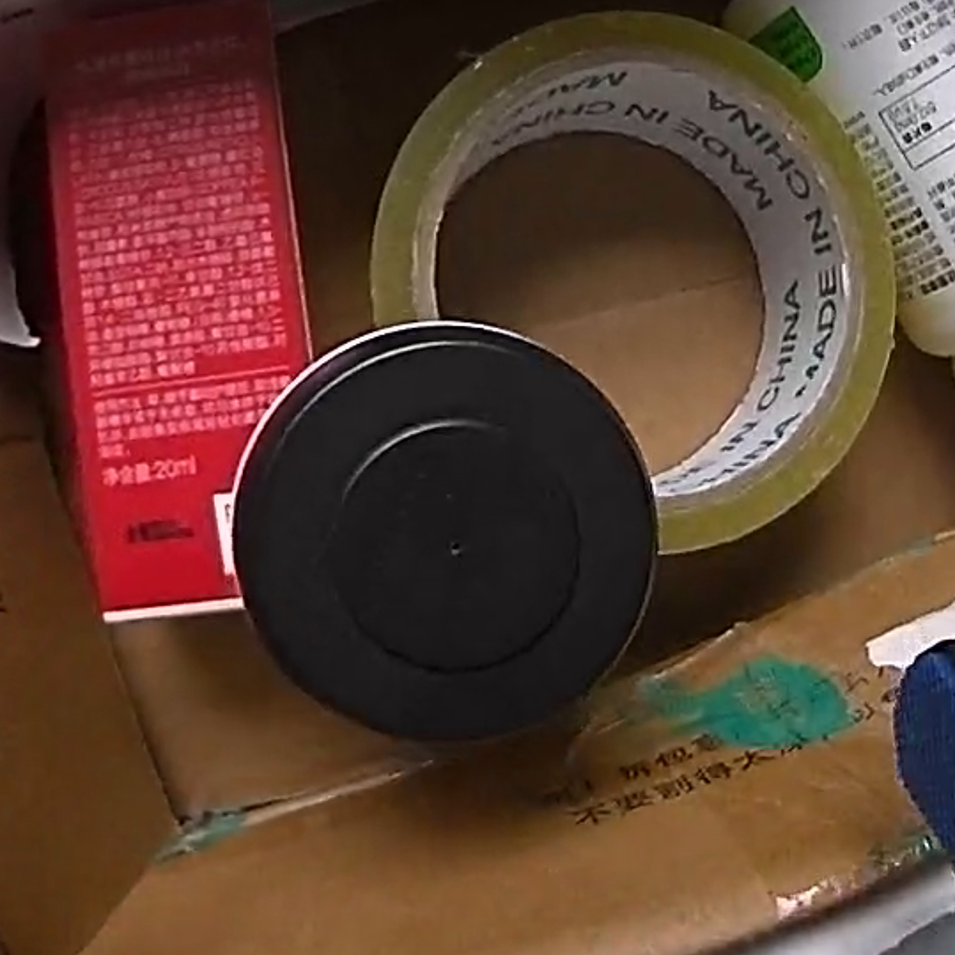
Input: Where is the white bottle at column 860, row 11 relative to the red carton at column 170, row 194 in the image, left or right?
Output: Right.
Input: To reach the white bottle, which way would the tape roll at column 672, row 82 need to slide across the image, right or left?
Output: Right.
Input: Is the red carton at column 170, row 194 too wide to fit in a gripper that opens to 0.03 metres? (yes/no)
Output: Yes.
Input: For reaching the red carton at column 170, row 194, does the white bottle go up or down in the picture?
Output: Down.
